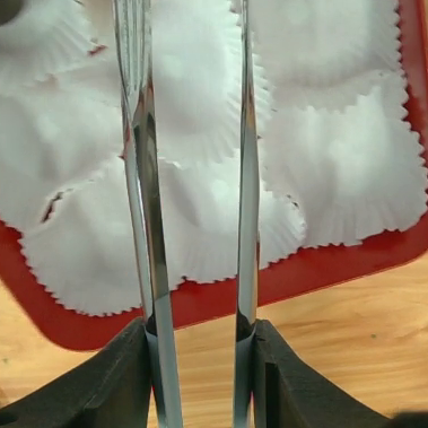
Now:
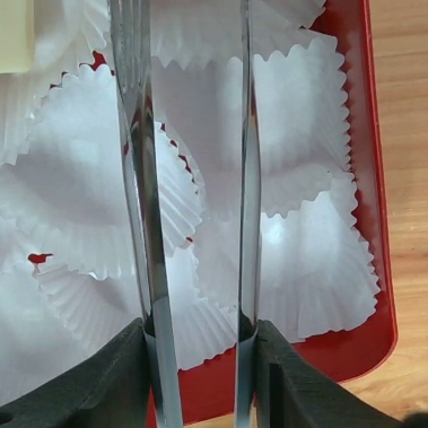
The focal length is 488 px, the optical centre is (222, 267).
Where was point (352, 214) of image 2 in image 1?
[403, 106]
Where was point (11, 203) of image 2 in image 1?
[113, 100]
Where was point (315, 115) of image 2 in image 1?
[369, 26]
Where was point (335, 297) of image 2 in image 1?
[388, 204]
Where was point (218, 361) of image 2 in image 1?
[281, 265]
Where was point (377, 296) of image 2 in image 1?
out of view
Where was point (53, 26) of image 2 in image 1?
out of view
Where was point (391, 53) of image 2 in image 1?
out of view
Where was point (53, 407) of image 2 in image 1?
on the gripper
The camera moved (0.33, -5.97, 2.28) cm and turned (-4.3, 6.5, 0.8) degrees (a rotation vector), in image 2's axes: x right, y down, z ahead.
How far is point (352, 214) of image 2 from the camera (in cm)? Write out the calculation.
Same point in image 1: (403, 106)
Lens distortion: small
Corrected for the turn = (403, 106) rotated by (4.3, -6.5, -0.8) degrees = (344, 69)
Shift in y = 69 - 214 = -145 px
Pixels from centre = 69 - 267 = -198 px
Depth = (focal length * move down - pixels from centre * move ahead) / shift = (488 * (-5.97) - (-198) * 2.28) / (-145) = (-2913.36 - (-451.44)) / (-145) = -2461.92 / (-145) = 17.0 cm
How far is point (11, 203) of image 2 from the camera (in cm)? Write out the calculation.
Same point in image 1: (113, 100)
Lens distortion: small
Corrected for the turn = (113, 100) rotated by (4.3, -6.5, -0.8) degrees = (46, 53)
Shift in y = 53 - 203 = -150 px
Pixels from centre = 53 - 267 = -214 px
Depth = (focal length * move down - pixels from centre * move ahead) / shift = (488 * (-5.97) - (-214) * 2.28) / (-150) = (-2913.36 - (-487.92)) / (-150) = -2425.44 / (-150) = 16.2 cm
